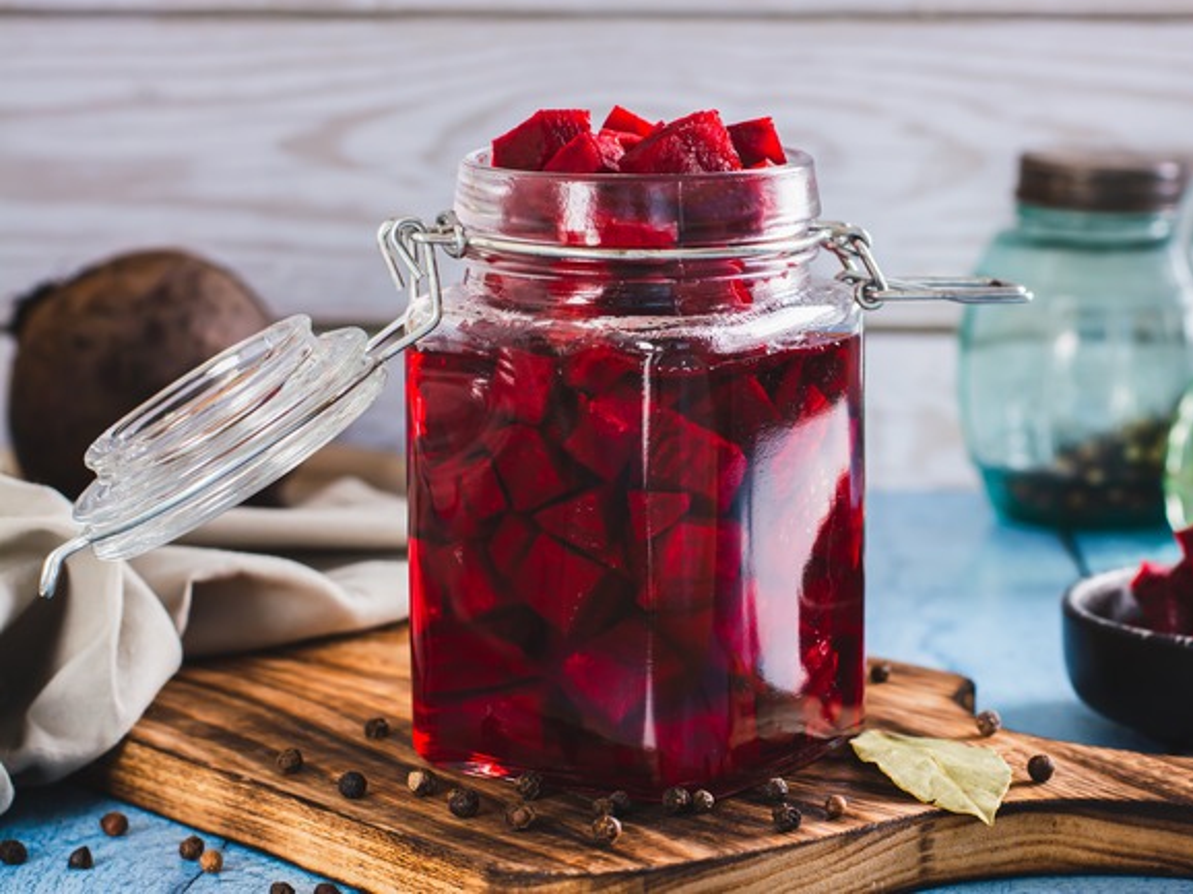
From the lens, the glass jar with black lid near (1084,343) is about 942 millimeters away.
